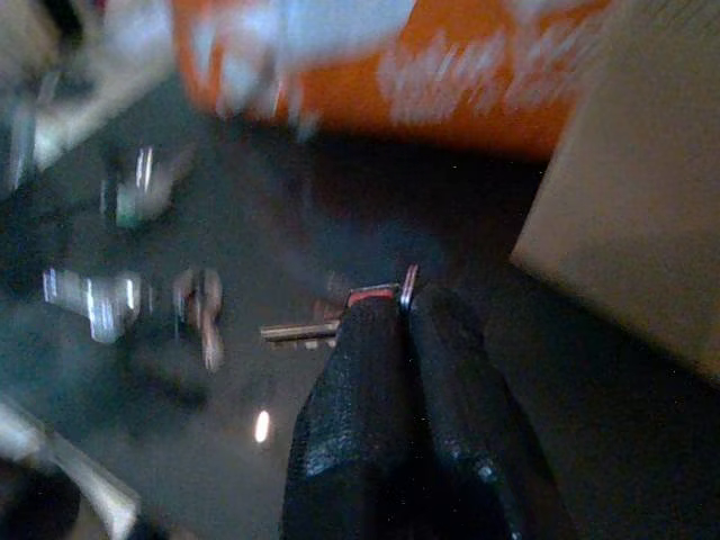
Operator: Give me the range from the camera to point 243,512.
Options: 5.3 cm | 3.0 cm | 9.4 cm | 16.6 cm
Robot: 16.6 cm
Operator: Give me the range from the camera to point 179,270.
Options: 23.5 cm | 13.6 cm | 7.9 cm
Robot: 23.5 cm
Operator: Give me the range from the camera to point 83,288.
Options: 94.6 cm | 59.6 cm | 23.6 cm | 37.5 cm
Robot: 23.6 cm
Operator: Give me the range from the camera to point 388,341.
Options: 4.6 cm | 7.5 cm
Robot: 7.5 cm
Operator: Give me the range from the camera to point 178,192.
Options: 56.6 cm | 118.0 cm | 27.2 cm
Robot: 27.2 cm
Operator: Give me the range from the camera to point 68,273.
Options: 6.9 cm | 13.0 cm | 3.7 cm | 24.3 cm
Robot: 24.3 cm
